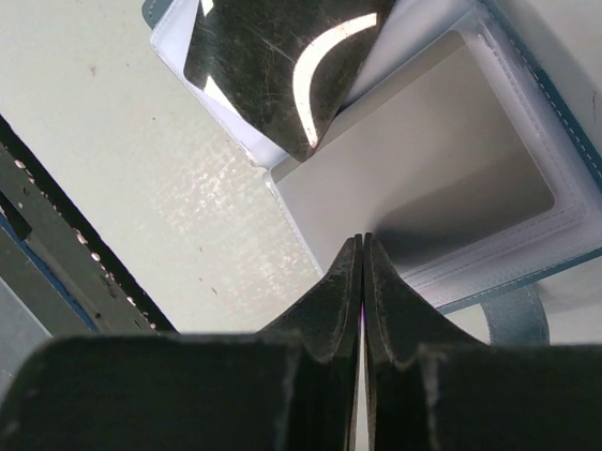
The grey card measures 2.1 in across.
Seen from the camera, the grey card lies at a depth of 5.3 in.
